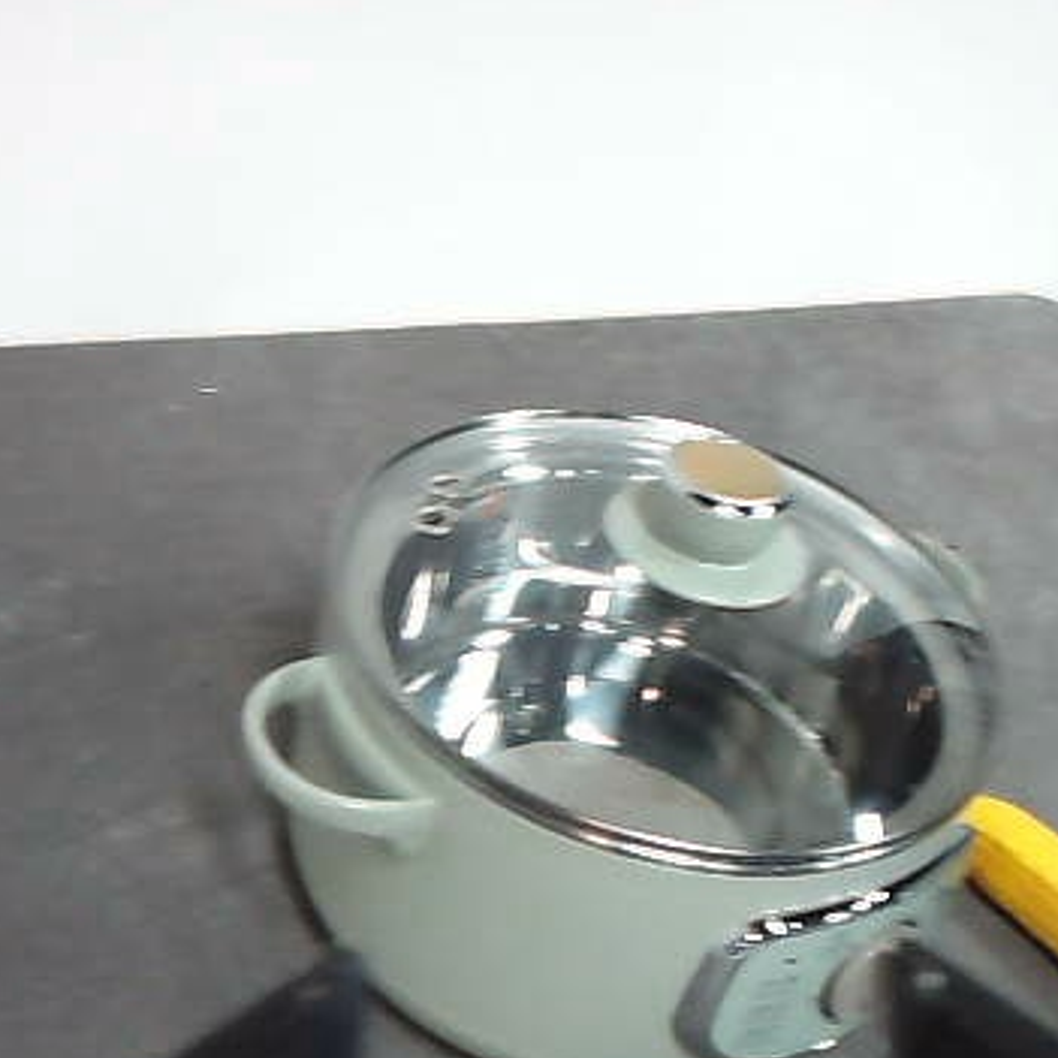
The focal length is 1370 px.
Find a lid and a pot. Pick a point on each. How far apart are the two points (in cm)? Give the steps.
Lid: pixel (565, 637), depth ≈ 57.3 cm
Pot: pixel (625, 773), depth ≈ 59.9 cm
Gap across the image ≈ 6.3 cm
Depth gap = 59.9 − 57.3 = 2.6 cm
Total distance = √(gap across the image² + depth gap²) = √(6.3² + 2.6²) = 6.8 cm
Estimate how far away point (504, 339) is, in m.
0.881
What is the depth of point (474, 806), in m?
0.392
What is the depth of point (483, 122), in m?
0.813
